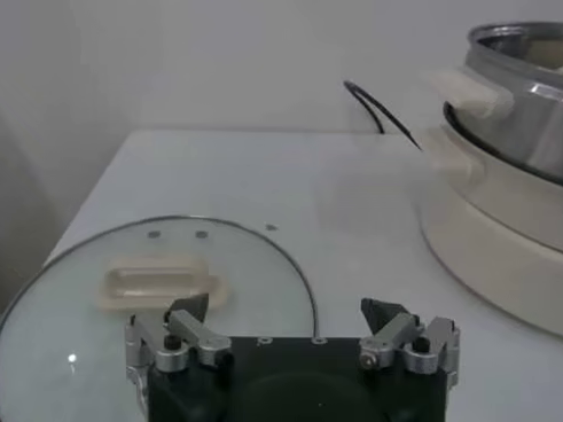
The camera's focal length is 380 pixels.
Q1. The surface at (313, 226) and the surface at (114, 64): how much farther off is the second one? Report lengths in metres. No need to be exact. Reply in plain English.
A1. 0.12 meters behind.

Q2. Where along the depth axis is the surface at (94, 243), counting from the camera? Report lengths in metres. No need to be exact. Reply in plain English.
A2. Around 0.40 meters.

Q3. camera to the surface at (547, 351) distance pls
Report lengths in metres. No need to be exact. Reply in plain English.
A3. Roughly 0.34 meters.

